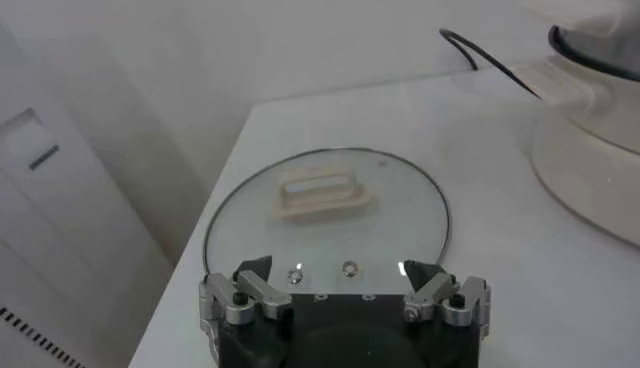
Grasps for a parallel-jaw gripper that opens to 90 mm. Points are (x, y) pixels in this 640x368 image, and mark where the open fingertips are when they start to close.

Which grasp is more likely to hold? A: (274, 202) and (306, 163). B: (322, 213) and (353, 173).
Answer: B

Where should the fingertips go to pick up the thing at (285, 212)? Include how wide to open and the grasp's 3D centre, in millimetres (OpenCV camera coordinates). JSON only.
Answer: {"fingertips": [[342, 216], [365, 171]], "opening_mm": 76, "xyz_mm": [36, 7, 361]}

